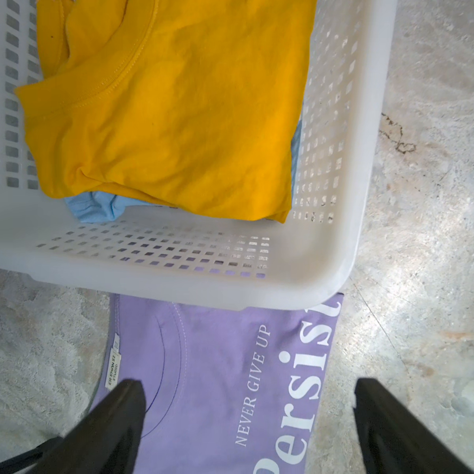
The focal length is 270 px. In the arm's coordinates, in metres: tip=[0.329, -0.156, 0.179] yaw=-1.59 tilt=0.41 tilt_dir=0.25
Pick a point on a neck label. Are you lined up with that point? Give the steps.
Neck label: pixel (113, 366)
Spot straight below the gripper: (268, 279)
Offset right in the picture ~ -0.155 m
Offset up in the picture ~ -0.083 m
Picture right, in the arm's axes = (cos(yaw), sin(yaw)) = (cos(-1.59), sin(-1.59)) = (-0.019, -1.000)
Picture up, in the arm's axes = (-sin(yaw), cos(yaw)) = (1.000, -0.019)
Move = offset right * picture right + offset up * picture up = -0.155 * (-0.019, -1.000) + (-0.083) * (1.000, -0.019) = (-0.080, 0.157) m
Goal = tip + move = (0.329, -0.156) + (-0.080, 0.157) = (0.249, 0.001) m
Length of the move = sqrt((-0.080)**2 + 0.157**2) = 0.176 m
Lined up (within 0.02 m)? 0.176 >= 0.02, so no
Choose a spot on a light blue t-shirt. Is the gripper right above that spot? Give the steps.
Light blue t-shirt: pixel (91, 208)
Spot straight below the gripper: (268, 279)
Offset right in the picture ~ -0.152 m
Offset up in the picture ~ 0.066 m
Picture right, in the arm's axes = (cos(yaw), sin(yaw)) = (cos(-1.59), sin(-1.59)) = (-0.019, -1.000)
Picture up, in the arm's axes = (-sin(yaw), cos(yaw)) = (1.000, -0.019)
Move = offset right * picture right + offset up * picture up = -0.152 * (-0.019, -1.000) + 0.066 * (1.000, -0.019) = (0.069, 0.151) m
Goal = tip + move = (0.329, -0.156) + (0.069, 0.151) = (0.398, -0.005) m
Length of the move = sqrt(0.069**2 + 0.151**2) = 0.166 m
Lined up (within 0.02 m)? 0.166 >= 0.02, so no
